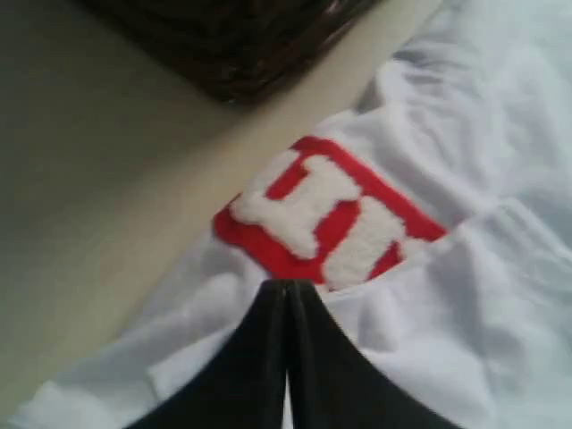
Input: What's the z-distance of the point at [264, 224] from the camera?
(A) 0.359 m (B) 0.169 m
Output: B
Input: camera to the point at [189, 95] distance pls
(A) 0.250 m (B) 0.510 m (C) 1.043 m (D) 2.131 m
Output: A
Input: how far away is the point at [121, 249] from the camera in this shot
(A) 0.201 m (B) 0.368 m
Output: A
